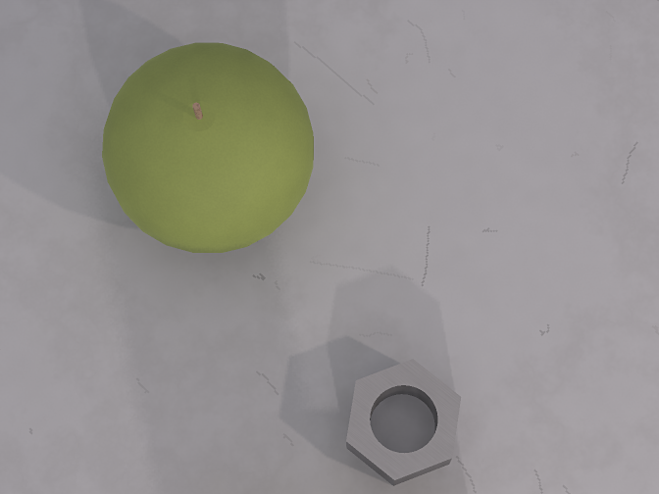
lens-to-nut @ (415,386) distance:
55 centimeters
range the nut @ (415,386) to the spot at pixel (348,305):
5 centimeters
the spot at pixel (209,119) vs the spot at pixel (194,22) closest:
the spot at pixel (209,119)
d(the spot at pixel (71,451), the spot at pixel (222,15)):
18 centimeters
